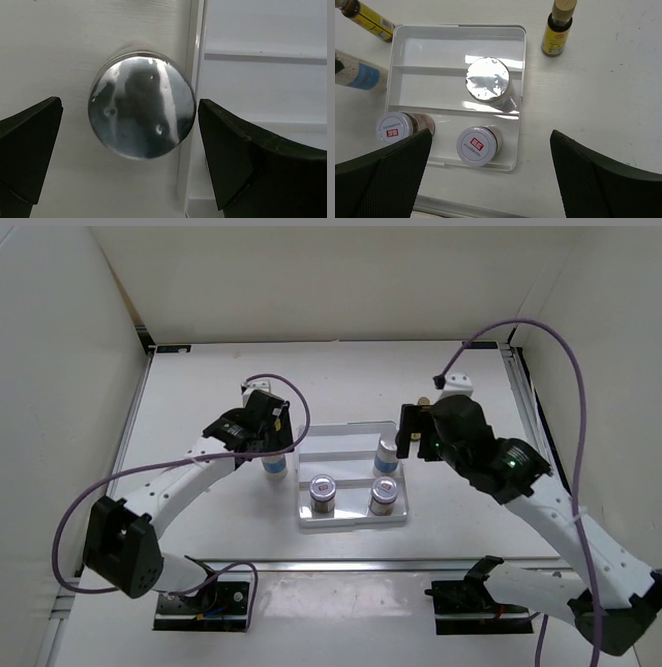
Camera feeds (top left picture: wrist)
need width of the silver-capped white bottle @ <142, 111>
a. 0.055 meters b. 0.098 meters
a. 0.055 meters
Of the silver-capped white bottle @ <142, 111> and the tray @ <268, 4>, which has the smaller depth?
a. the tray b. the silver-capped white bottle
b. the silver-capped white bottle
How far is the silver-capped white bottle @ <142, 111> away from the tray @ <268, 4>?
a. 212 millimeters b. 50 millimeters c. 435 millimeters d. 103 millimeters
a. 212 millimeters
